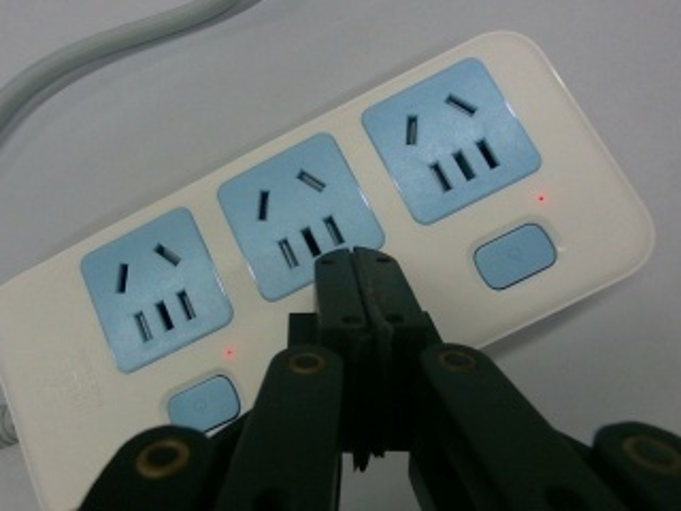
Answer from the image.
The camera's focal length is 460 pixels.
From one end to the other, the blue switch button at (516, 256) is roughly two centimetres.
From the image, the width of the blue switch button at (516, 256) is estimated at one centimetre.
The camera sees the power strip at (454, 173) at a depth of eleven centimetres.
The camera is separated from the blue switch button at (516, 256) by eleven centimetres.
